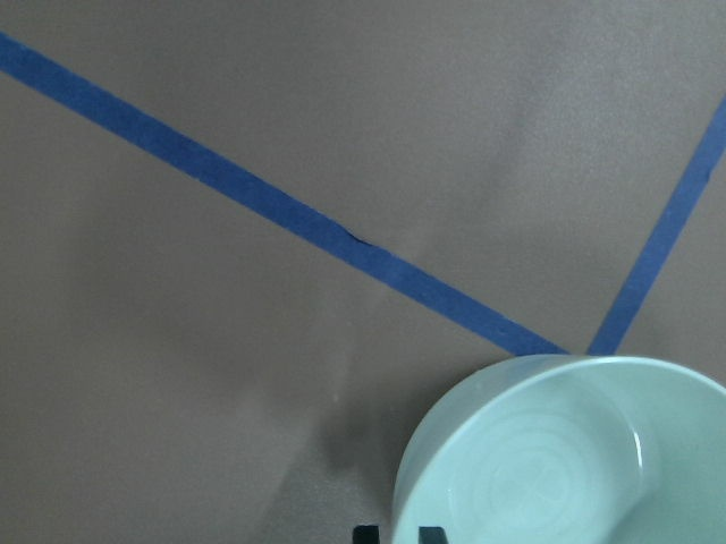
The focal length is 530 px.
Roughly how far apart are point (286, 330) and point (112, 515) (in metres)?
0.081

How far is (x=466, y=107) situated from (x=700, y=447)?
0.420 feet

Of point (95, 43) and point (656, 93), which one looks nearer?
point (95, 43)

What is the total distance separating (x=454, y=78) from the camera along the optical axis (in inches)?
6.52

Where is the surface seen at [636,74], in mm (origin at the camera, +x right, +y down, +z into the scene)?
(90, -66, 172)

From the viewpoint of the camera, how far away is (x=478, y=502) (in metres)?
0.178

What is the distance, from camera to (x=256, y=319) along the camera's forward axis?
0.167 metres

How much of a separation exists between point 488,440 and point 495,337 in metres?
0.034

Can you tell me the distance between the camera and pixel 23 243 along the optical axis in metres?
0.157

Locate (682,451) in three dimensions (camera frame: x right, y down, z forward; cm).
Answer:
(10.3, 5.7, 16.8)

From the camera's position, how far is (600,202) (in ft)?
0.575

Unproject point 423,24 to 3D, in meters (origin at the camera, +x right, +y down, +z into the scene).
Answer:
(0.019, -0.077, 0.163)

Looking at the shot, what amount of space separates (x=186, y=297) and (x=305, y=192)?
49 millimetres

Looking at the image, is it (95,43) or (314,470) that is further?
(314,470)

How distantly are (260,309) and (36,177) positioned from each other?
7.6cm

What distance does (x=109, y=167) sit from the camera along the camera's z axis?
0.157 metres

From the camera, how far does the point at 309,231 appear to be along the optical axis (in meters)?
0.166

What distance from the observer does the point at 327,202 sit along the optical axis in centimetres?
16.5

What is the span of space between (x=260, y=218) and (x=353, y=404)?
6.7cm

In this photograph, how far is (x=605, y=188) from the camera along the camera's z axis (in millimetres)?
175
